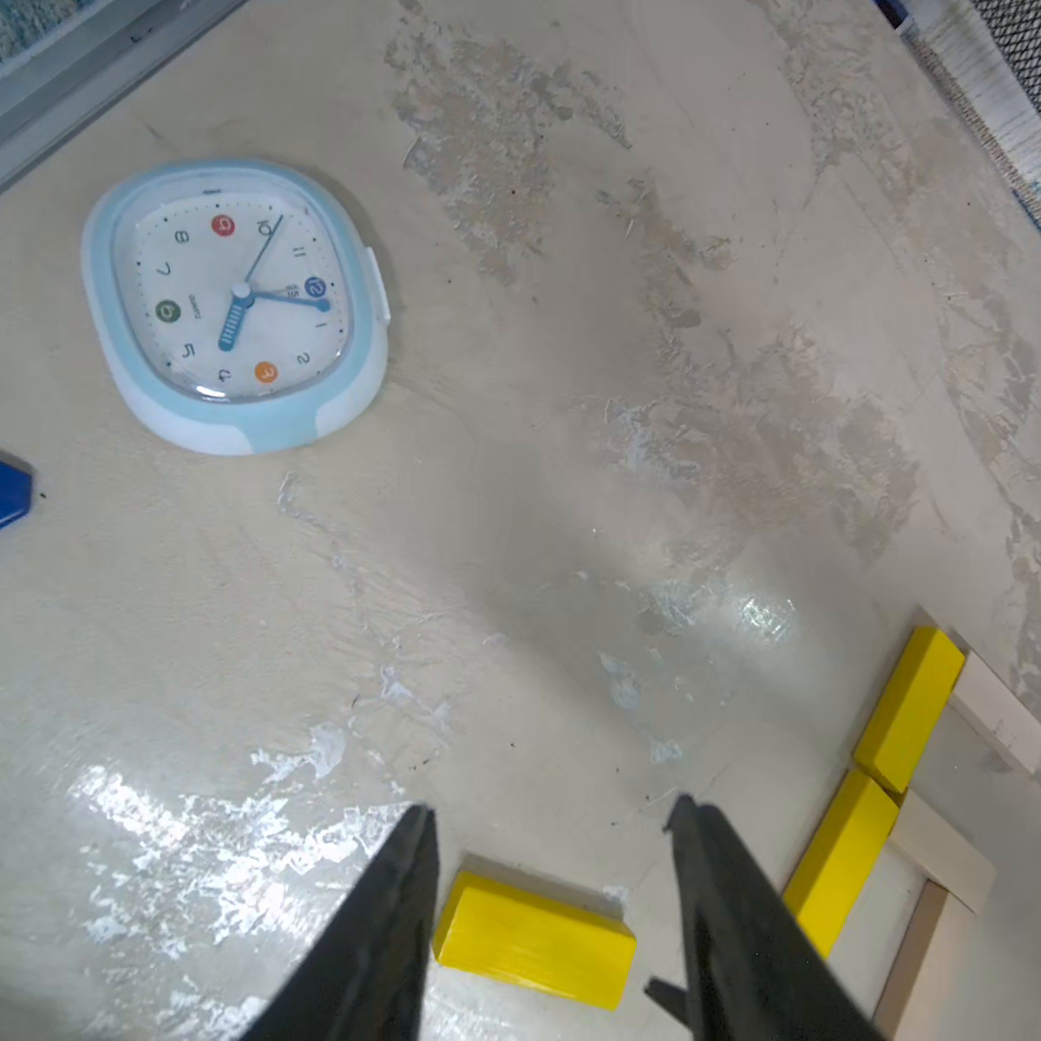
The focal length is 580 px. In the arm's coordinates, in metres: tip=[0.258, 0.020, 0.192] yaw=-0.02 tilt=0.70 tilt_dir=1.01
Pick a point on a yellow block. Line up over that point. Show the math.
Yellow block: at (517, 938)
Where the gripper would land: (416, 675)
Gap right in the picture ≈ 0.045 m
Gap up in the picture ≈ -0.109 m
Picture right, in the arm's axes = (cos(yaw), sin(yaw)) = (cos(-0.02), sin(-0.02)) = (1.000, -0.020)
Picture up, in the arm's axes = (-sin(yaw), cos(yaw)) = (0.020, 1.000)
Move = gap right × picture right + gap up × picture up = 0.045 × (1.000, -0.020) + (-0.109) × (0.020, 1.000) = (0.043, -0.110) m
Target = tip + move = (0.258, 0.020) + (0.043, -0.110) = (0.301, -0.090) m
Length of the move = √(0.043² + (-0.110)²) = 0.118 m
Already lined up (within 0.02 m)? 0.118 ≥ 0.02, so no
